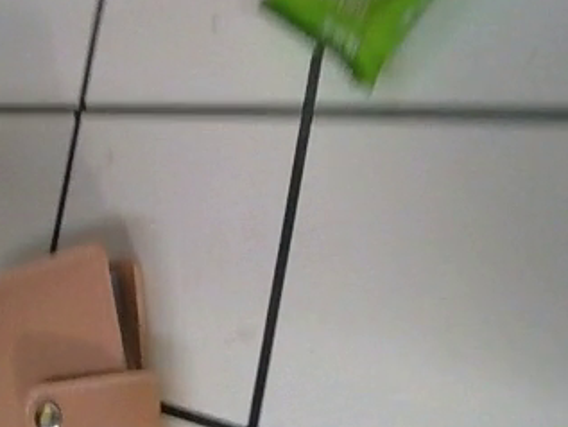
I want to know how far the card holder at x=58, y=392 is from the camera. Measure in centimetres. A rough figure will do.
21cm
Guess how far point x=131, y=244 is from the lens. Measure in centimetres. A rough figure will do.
25cm
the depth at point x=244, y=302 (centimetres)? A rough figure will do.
22cm
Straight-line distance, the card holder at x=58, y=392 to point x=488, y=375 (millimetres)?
126mm
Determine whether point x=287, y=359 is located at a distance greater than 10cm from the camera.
Yes
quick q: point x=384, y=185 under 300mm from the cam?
Yes
